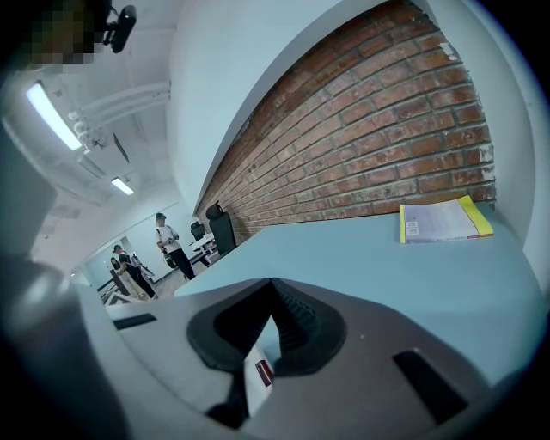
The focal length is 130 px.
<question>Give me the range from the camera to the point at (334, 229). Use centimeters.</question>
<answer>About 51.2 cm</answer>
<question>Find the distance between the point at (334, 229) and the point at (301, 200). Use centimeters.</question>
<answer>About 25.2 cm</answer>
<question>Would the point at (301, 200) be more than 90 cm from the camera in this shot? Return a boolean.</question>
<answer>False</answer>
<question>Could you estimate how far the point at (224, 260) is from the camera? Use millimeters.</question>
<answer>About 769 mm</answer>
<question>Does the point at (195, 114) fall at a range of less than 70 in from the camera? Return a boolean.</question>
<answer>True</answer>
